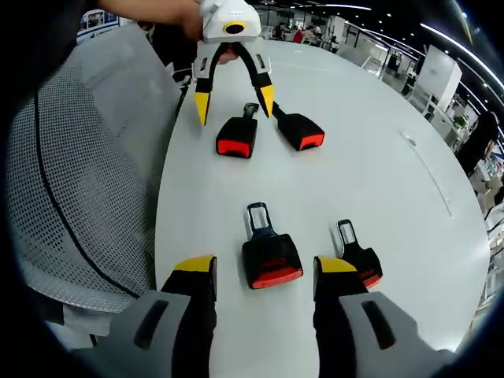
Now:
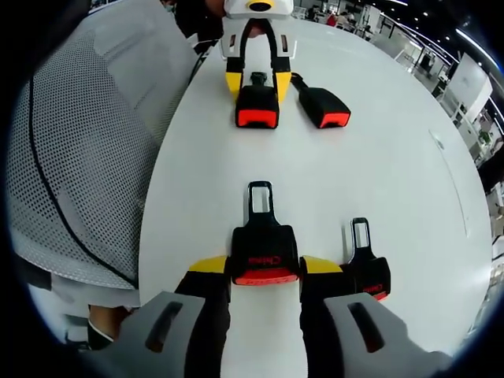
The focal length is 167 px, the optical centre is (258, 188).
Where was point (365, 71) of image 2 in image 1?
[335, 86]
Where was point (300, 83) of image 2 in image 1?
[278, 111]
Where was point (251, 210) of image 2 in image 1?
[253, 227]
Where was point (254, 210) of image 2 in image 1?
[256, 227]
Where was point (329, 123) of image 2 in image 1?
[307, 145]
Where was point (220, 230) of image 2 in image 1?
[229, 246]
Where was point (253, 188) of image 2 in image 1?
[252, 209]
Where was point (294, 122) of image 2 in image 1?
[276, 147]
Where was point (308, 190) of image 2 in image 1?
[296, 204]
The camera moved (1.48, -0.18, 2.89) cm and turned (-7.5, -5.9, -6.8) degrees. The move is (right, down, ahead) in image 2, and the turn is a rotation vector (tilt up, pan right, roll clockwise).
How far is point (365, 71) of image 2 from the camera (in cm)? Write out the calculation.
Match in image 1: (335, 86)
Lens distortion: too large to triangulate
Estimated depth ≈ 34.4 cm
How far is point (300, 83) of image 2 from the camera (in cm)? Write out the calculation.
Match in image 1: (278, 111)
Lens distortion: too large to triangulate
Estimated depth ≈ 23.8 cm
